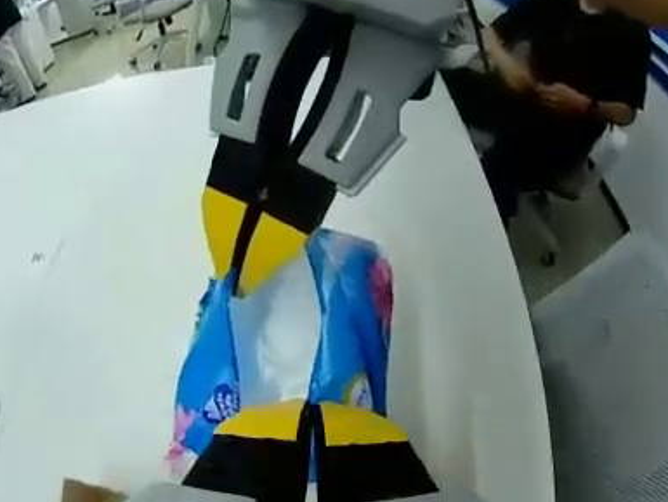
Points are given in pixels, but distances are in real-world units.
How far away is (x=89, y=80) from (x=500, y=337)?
3203 millimetres

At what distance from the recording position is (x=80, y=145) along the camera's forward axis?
0.514 metres

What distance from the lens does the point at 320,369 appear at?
129 mm

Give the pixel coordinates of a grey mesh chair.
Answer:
(644, 421)

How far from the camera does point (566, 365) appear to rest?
29.3 cm

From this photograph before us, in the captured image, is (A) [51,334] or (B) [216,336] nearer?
(B) [216,336]

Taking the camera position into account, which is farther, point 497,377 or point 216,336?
point 497,377

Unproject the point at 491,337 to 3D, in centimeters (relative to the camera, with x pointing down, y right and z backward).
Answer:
(8.5, 15.4, -32.6)

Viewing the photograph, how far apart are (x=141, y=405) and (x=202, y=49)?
253.7 cm

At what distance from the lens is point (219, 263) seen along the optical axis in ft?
0.491

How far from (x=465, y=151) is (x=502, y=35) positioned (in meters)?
0.896

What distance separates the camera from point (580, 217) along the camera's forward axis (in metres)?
1.418

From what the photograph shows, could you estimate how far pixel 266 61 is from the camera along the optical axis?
11.8 cm

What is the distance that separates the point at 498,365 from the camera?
12.17 inches

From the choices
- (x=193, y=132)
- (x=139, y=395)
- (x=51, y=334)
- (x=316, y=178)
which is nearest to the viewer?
(x=316, y=178)

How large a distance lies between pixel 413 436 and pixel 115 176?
19.88 inches

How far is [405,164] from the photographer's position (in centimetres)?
46.4

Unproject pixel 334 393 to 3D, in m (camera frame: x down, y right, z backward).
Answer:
(0.051, 0.000, -0.124)

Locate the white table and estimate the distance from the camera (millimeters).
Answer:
[37,301], 339 millimeters
